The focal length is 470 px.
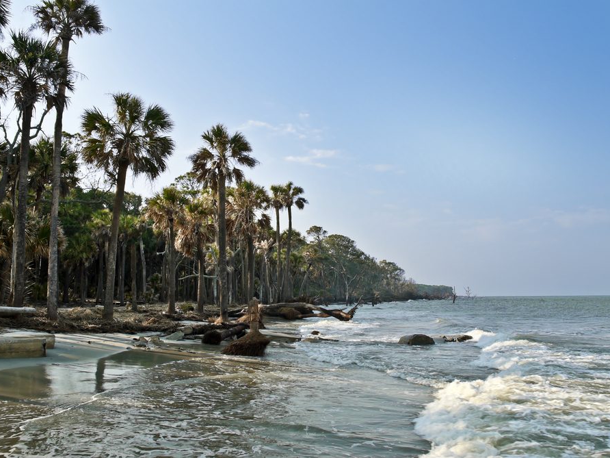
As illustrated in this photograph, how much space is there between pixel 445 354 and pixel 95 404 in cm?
1368

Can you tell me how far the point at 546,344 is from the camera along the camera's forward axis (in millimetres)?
21066

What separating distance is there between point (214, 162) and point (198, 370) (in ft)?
62.6

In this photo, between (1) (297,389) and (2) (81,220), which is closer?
(1) (297,389)

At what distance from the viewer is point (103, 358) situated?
11876mm

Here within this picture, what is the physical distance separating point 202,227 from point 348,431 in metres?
26.7

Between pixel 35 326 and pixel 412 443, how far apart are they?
13.3 meters

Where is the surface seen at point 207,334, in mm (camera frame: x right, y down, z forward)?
(-3689, 3982, 17739)

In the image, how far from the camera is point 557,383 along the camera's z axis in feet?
36.4

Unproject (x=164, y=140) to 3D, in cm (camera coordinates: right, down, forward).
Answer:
(-617, -390, 2058)

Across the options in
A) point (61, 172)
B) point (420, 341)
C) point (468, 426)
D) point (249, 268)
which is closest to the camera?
point (468, 426)

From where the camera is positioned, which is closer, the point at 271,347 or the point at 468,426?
the point at 468,426

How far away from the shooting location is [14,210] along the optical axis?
65.3ft

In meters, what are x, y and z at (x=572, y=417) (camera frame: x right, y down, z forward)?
(4.45, 3.14, 7.87)

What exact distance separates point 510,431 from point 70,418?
6198 mm

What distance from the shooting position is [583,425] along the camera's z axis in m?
7.42

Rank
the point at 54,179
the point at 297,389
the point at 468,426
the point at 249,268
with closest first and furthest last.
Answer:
the point at 468,426 < the point at 297,389 < the point at 54,179 < the point at 249,268

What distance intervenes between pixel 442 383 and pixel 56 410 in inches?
329

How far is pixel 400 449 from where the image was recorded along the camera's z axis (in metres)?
5.93

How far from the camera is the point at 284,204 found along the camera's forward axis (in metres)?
48.7

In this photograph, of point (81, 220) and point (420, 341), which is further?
point (81, 220)

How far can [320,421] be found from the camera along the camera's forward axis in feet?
23.0

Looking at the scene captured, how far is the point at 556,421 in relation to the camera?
24.9 feet
